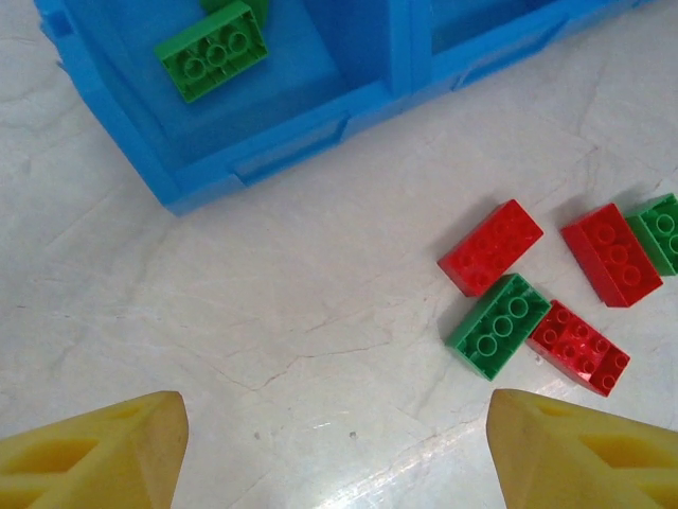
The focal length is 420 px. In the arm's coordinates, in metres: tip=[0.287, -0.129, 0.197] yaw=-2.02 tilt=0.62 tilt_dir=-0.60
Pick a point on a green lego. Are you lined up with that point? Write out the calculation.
Green lego: at (510, 312)
Where the gripper would land if lowered vertically: (305, 353)
Offset right in the picture: about 0.128 m
Offset up in the picture: about 0.025 m
Picture right, in the arm's axes = (cos(yaw), sin(yaw)) = (cos(-2.02), sin(-2.02)) = (-0.434, -0.901)
Picture up, in the arm's axes = (-sin(yaw), cos(yaw)) = (0.901, -0.434)
Move = offset right * picture right + offset up * picture up = 0.128 * (-0.434, -0.901) + 0.025 * (0.901, -0.434) = (-0.033, -0.126) m
Goal = tip + move = (0.287, -0.129) + (-0.033, -0.126) = (0.254, -0.255) m
Distance to move = sqrt((-0.033)^2 + (-0.126)^2) = 0.130 m
Lined up (within 0.02 m)? 0.130 >= 0.02, so no
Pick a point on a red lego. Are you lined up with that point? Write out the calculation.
Red lego: at (479, 260)
Where the gripper would land if lowered vertically: (305, 353)
Offset right in the picture: about 0.111 m
Offset up in the picture: about 0.058 m
Picture right, in the arm's axes = (cos(yaw), sin(yaw)) = (cos(-2.02), sin(-2.02)) = (-0.434, -0.901)
Picture up, in the arm's axes = (-sin(yaw), cos(yaw)) = (0.901, -0.434)
Move = offset right * picture right + offset up * picture up = 0.111 * (-0.434, -0.901) + 0.058 * (0.901, -0.434) = (0.004, -0.125) m
Goal = tip + move = (0.287, -0.129) + (0.004, -0.125) = (0.291, -0.254) m
Distance to move = sqrt(0.004^2 + (-0.125)^2) = 0.125 m
Lined up (within 0.02 m)? 0.125 >= 0.02, so no
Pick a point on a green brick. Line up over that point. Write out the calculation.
Green brick: at (653, 222)
Where the gripper would land if lowered vertically: (305, 353)
Offset right in the picture: about 0.235 m
Offset up in the picture: about 0.084 m
Picture right, in the arm's axes = (cos(yaw), sin(yaw)) = (cos(-2.02), sin(-2.02)) = (-0.434, -0.901)
Picture up, in the arm's axes = (-sin(yaw), cos(yaw)) = (0.901, -0.434)
Move = offset right * picture right + offset up * picture up = 0.235 * (-0.434, -0.901) + 0.084 * (0.901, -0.434) = (-0.026, -0.248) m
Goal = tip + move = (0.287, -0.129) + (-0.026, -0.248) = (0.261, -0.377) m
Distance to move = sqrt((-0.026)^2 + (-0.248)^2) = 0.249 m
Lined up before the move (within 0.02 m)? 0.249 >= 0.02, so no
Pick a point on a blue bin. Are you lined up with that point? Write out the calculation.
Blue bin: at (350, 63)
Where the gripper would land if lowered vertically: (305, 353)
Offset right in the picture: about 0.028 m
Offset up in the picture: about 0.184 m
Picture right, in the arm's axes = (cos(yaw), sin(yaw)) = (cos(-2.02), sin(-2.02)) = (-0.434, -0.901)
Picture up, in the arm's axes = (-sin(yaw), cos(yaw)) = (0.901, -0.434)
Move = offset right * picture right + offset up * picture up = 0.028 * (-0.434, -0.901) + 0.184 * (0.901, -0.434) = (0.154, -0.105) m
Goal = tip + move = (0.287, -0.129) + (0.154, -0.105) = (0.441, -0.234) m
Distance to move = sqrt(0.154^2 + (-0.105)^2) = 0.186 m
Lined up (within 0.02 m)? 0.186 >= 0.02, so no
